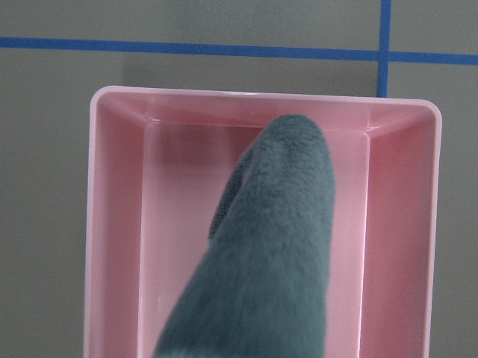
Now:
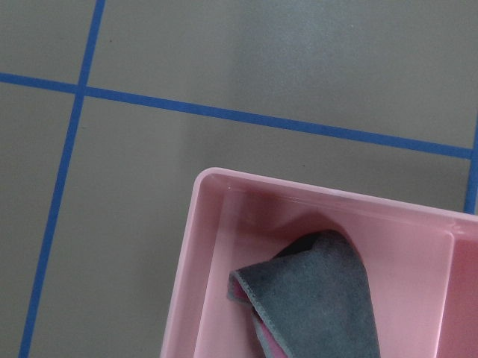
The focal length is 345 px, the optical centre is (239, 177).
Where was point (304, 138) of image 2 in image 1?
[216, 61]
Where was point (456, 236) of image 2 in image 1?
[371, 134]
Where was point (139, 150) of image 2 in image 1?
[50, 97]
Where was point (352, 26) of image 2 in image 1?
out of view
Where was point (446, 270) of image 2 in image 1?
[365, 169]
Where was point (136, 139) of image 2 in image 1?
[45, 86]
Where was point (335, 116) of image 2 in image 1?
[244, 35]
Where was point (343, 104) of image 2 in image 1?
[250, 22]
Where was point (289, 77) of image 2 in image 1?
[193, 0]
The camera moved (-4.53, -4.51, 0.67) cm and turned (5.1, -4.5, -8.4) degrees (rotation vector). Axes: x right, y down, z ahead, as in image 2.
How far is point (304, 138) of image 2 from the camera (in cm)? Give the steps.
Same point in image 1: (216, 61)
Lens distortion: small
Without the rotation = (216, 61) rotated by (-5.1, 4.5, 8.4) degrees = (258, 94)
Shift in x = 258 − 304 = -46 px
Pixels from centre = 258 − 239 = 19 px
Depth = (focal length × move right − pixels from centre × move ahead) / shift = (345 × (-4.53) − 19 × 0.67) / (-46) = (-1562.85 − 12.73) / (-46) = -1575.58 / (-46) = 34.3 cm
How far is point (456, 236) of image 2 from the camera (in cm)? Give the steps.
Same point in image 1: (371, 134)
Lens distortion: small
Without the rotation = (371, 134) rotated by (-5.1, 4.5, 8.4) degrees = (405, 186)
Shift in x = 405 − 456 = -51 px
Pixels from centre = 405 − 239 = 166 px
Depth = (focal length × move right − pixels from centre × move ahead) / shift = (345 × (-4.53) − 166 × 0.67) / (-51) = (-1562.85 − 111.22) / (-51) = -1674.07 / (-51) = 32.8 cm
